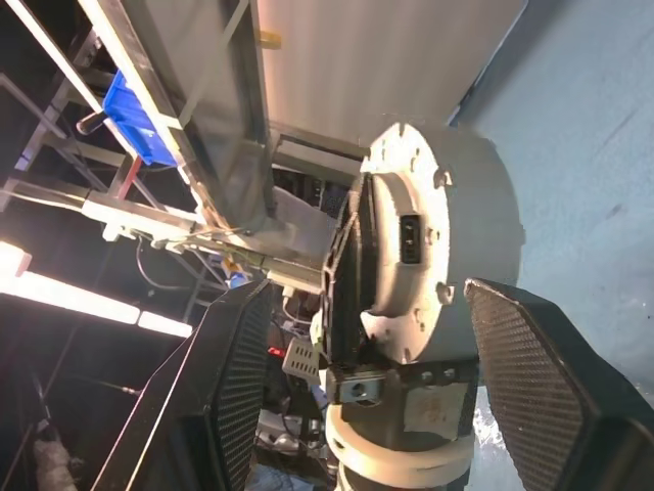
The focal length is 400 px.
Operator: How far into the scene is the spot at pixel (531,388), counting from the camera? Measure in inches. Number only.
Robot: 2.9
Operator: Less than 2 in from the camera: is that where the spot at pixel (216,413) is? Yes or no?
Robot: No.
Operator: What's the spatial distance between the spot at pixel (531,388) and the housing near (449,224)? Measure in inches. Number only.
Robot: 1.8
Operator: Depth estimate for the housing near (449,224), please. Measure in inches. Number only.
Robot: 4.2
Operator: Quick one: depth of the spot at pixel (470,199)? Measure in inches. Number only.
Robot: 4.3
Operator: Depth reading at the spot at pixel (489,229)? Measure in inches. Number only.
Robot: 4.3
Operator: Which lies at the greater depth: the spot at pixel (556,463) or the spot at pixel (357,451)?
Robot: spot at pixel (357,451)
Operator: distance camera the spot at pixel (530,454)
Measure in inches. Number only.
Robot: 2.9
